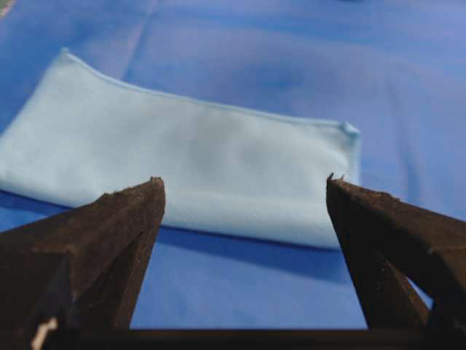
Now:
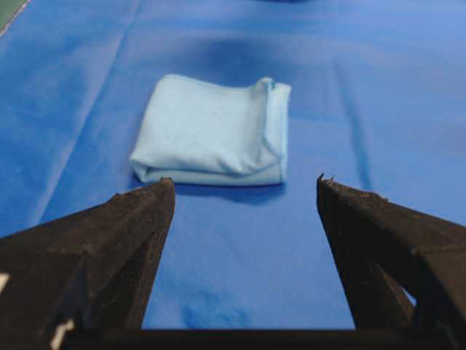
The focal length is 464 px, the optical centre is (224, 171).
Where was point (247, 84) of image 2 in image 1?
[289, 111]
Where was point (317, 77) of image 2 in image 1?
[372, 108]
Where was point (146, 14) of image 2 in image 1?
[173, 9]
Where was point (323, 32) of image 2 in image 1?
[380, 46]
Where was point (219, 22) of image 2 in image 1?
[258, 26]
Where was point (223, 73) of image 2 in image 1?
[260, 95]
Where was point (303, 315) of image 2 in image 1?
out of view
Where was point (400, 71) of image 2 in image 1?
out of view
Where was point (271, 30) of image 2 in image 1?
[318, 39]
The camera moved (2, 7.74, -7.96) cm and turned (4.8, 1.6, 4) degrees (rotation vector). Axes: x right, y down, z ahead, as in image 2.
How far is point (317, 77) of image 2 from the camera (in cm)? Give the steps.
In image 1: (372, 108)
Lens distortion: small
Corrected for the turn = (372, 108) rotated by (-4.8, -1.6, -4) degrees = (353, 138)
Disparity in y = 138 − 77 = 61 px
Pixels from centre = 138 − 171 = -33 px
Depth = (focal length × move down − pixels from centre × move ahead) / disparity = (464 × 7.74 − (-33) × (-7.96)) / 61 = (3591.36 − 262.68) / 61 = 3328.68 / 61 = 54.6 cm
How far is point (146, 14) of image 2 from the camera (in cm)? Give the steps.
In image 1: (173, 9)
Lens distortion: small
Corrected for the turn = (173, 9) rotated by (-4.8, -1.6, -4) degrees = (152, 55)
Disparity in y = 55 − 14 = 41 px
Pixels from centre = 55 − 171 = -116 px
Depth = (focal length × move down − pixels from centre × move ahead) / disparity = (464 × 7.74 − (-116) × (-7.96)) / 41 = (3591.36 − 923.36) / 41 = 2668 / 41 = 65.1 cm
